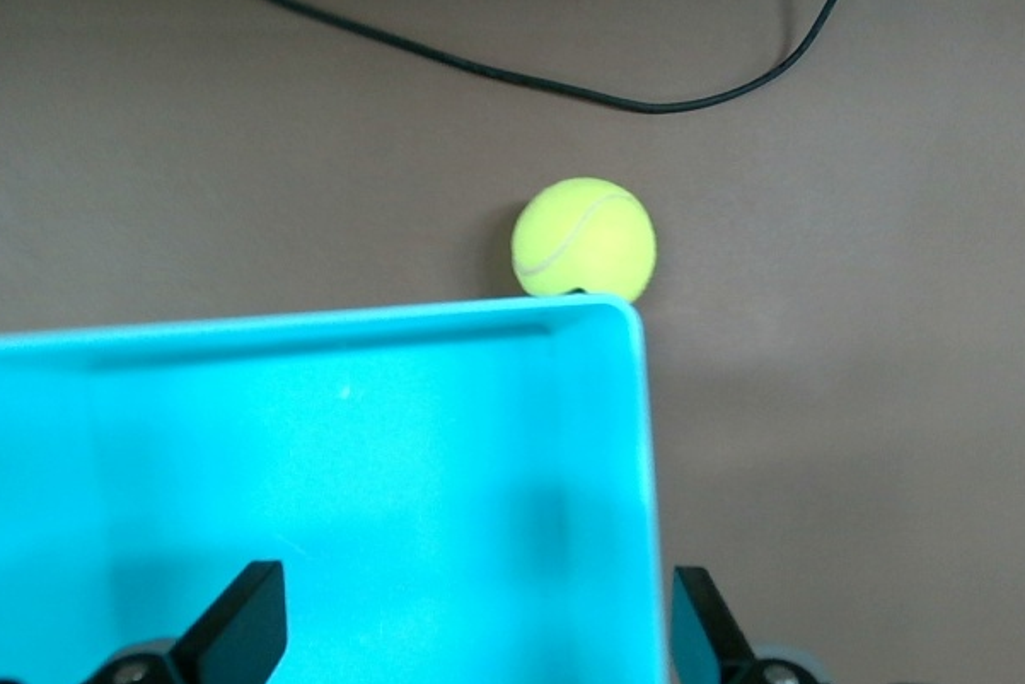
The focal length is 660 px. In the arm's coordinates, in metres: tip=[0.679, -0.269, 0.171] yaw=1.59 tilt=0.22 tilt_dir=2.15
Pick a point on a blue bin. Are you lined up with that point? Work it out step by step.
Blue bin: pixel (439, 464)
Spot straight below the gripper: (440, 460)
Error right in the picture: about 0.000 m
Error up in the picture: about -0.002 m
Picture right, in the arm's axes = (cos(yaw), sin(yaw)) = (cos(1.59), sin(1.59)) = (-0.019, 1.000)
Picture up, in the arm's axes = (-sin(yaw), cos(yaw)) = (-1.000, -0.019)
Move = error right * picture right + error up * picture up = 0.000 * (-0.019, 1.000) + (-0.002) * (-1.000, -0.019) = (0.002, 0.000) m
Target = tip + move = (0.679, -0.269) + (0.002, 0.000) = (0.681, -0.269) m
Distance to move = sqrt(0.002^2 + 0.000^2) = 0.002 m
Lined up (within 0.02 m)? 0.002 < 0.02, so yes
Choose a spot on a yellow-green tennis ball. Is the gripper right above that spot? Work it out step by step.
Yellow-green tennis ball: pixel (582, 236)
Spot straight below the gripper: (440, 460)
Error right in the picture: about 0.062 m
Error up in the picture: about 0.106 m
Picture right, in the arm's axes = (cos(yaw), sin(yaw)) = (cos(1.59), sin(1.59)) = (-0.019, 1.000)
Picture up, in the arm's axes = (-sin(yaw), cos(yaw)) = (-1.000, -0.019)
Move = error right * picture right + error up * picture up = 0.062 * (-0.019, 1.000) + 0.106 * (-1.000, -0.019) = (-0.107, 0.060) m
Target = tip + move = (0.679, -0.269) + (-0.107, 0.060) = (0.572, -0.209) m
Distance to move = sqrt((-0.107)^2 + 0.060^2) = 0.123 m
Lined up (within 0.02 m)? 0.123 >= 0.02, so no
